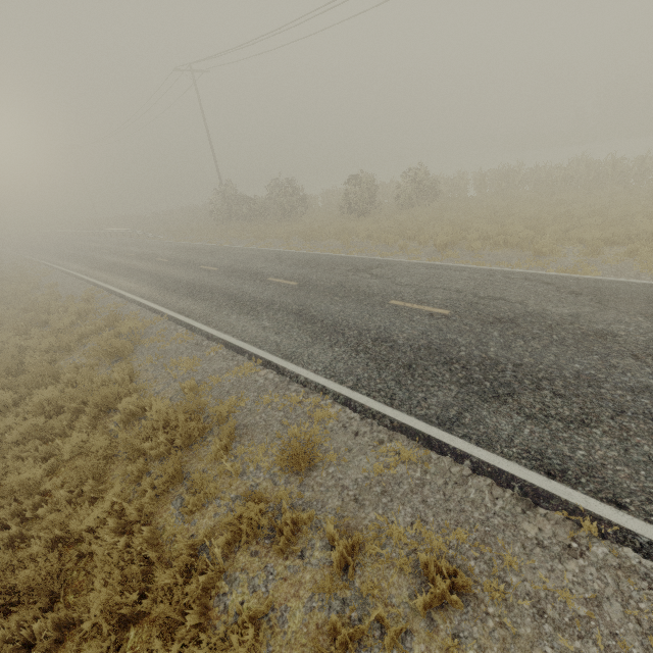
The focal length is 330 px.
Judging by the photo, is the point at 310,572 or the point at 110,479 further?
the point at 110,479

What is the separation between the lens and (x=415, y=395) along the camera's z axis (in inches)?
237

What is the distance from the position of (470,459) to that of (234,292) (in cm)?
1025

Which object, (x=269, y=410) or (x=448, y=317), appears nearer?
(x=269, y=410)

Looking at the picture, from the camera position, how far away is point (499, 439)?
4.90 metres

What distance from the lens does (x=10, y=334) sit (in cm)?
1262

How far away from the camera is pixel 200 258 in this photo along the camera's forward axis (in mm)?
18844

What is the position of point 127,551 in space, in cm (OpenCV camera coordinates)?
(-280, 316, 458)

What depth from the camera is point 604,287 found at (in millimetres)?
8234

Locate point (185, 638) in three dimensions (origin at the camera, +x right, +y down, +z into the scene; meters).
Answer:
(-1.51, 3.34, 3.49)

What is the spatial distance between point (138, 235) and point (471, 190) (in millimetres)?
31929

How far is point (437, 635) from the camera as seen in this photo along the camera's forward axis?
326cm

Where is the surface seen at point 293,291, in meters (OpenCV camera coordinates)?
(-1.18, -1.25, 11.59)

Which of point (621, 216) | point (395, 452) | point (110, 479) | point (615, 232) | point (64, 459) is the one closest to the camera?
point (395, 452)

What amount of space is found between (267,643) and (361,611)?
1039 millimetres

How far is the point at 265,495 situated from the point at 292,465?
1.85 feet

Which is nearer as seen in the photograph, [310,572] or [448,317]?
[310,572]

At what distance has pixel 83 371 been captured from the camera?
28.6ft

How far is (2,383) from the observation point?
29.2 feet

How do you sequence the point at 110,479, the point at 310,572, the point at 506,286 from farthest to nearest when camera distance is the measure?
1. the point at 506,286
2. the point at 110,479
3. the point at 310,572

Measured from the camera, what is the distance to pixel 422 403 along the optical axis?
582 cm
